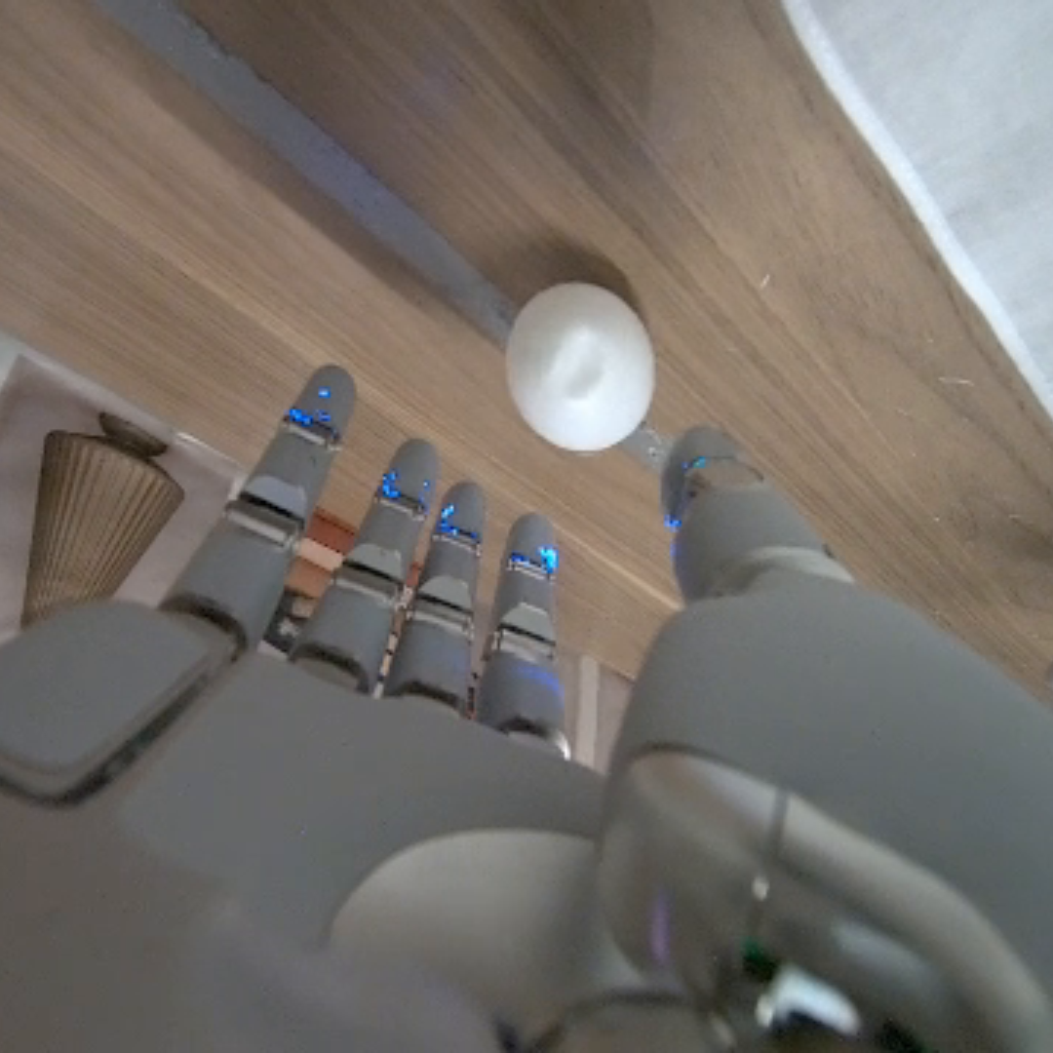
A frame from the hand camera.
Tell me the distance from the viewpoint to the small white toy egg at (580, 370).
Estimated at 18.3 cm.
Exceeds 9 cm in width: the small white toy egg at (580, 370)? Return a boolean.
false
